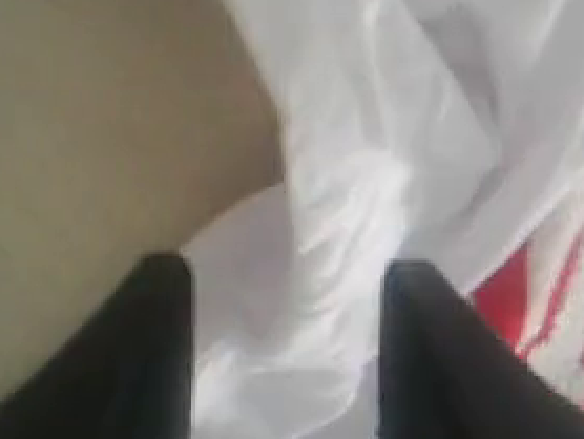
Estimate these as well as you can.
- greater camera distance (point (522,7), point (545,307)): point (545,307)
- depth of point (167,234) (mm): 180
- direct distance point (522,7)–point (66,7) (mm): 82
- point (259,103) depth value (mm): 190
- distance from camera to point (66,7) (mm): 164
- point (248,76) camera distance (mm): 188
- depth of point (108,221) (mm): 172
